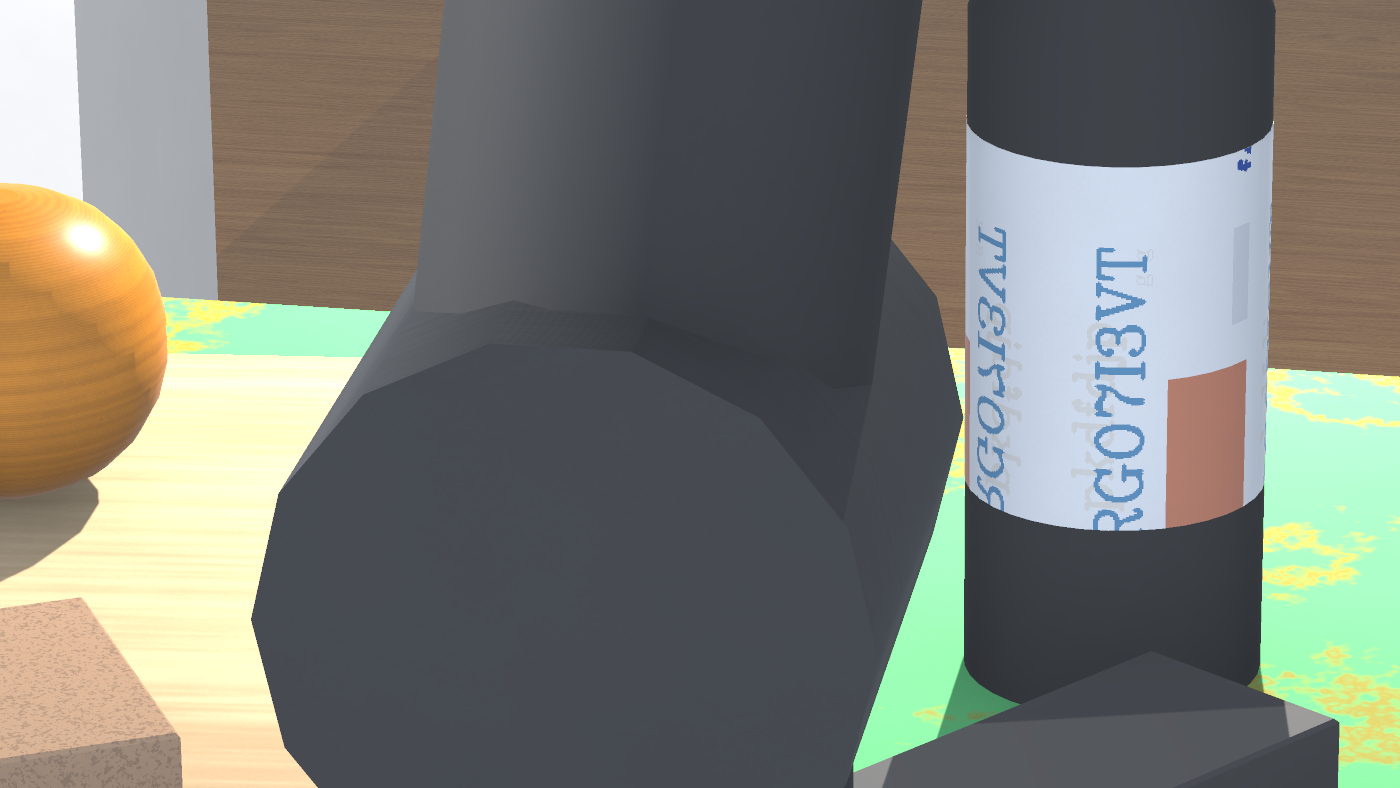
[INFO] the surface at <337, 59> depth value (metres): 4.0
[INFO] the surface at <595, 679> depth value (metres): 1.0
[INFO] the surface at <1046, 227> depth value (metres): 1.2
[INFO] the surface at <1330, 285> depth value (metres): 3.6
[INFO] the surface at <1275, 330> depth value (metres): 3.5
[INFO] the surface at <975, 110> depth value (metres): 1.2
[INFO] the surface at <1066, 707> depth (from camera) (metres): 1.2
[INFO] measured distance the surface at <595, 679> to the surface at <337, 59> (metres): 3.1
